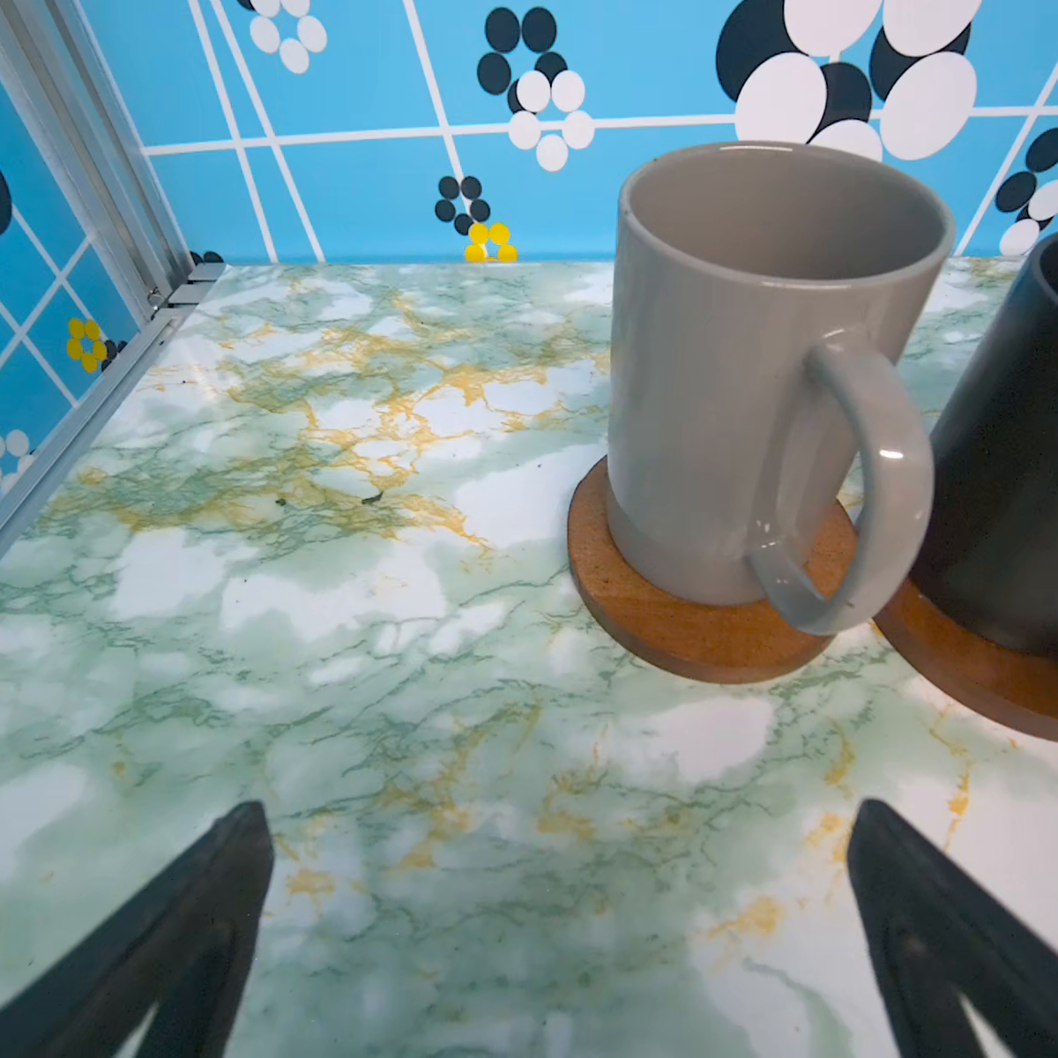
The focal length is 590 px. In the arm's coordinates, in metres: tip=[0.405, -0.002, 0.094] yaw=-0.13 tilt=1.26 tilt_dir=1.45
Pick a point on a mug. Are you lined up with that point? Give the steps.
Mug: at (762, 302)
Spot straight below the gripper: (557, 951)
Error right in the image ~ 0.046 m
Error up in the image ~ 0.084 m
Image right, in the arm's axes = (cos(yaw), sin(yaw)) = (cos(-0.13), sin(-0.13)) = (0.992, -0.130)
Image up, in the arm's axes = (-sin(yaw), cos(yaw)) = (0.130, 0.992)
Move = error right * image right + error up * image up = 0.046 * (0.992, -0.130) + 0.084 * (0.130, 0.992) = (0.057, 0.077) m
Goal = tip + move = (0.405, -0.002) + (0.057, 0.077) = (0.462, 0.075) m
Length of the move = sqrt(0.057**2 + 0.077**2) = 0.096 m
Lined up (within 0.02 m)? 0.096 >= 0.02, so no
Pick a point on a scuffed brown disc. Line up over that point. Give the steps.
Scuffed brown disc: at (721, 644)
Spot straight below the gripper: (557, 951)
Error right in the image ~ 0.056 m
Error up in the image ~ 0.076 m
Image right, in the arm's axes = (cos(yaw), sin(yaw)) = (cos(-0.13), sin(-0.13)) = (0.992, -0.130)
Image up, in the arm's axes = (-sin(yaw), cos(yaw)) = (0.130, 0.992)
Move = error right * image right + error up * image up = 0.056 * (0.992, -0.130) + 0.076 * (0.130, 0.992) = (0.065, 0.068) m
Goal = tip + move = (0.405, -0.002) + (0.065, 0.068) = (0.470, 0.066) m
Length of the move = sqrt(0.065**2 + 0.068**2) = 0.094 m
Lined up to begin with (within 0.02 m)? 0.094 >= 0.02, so no
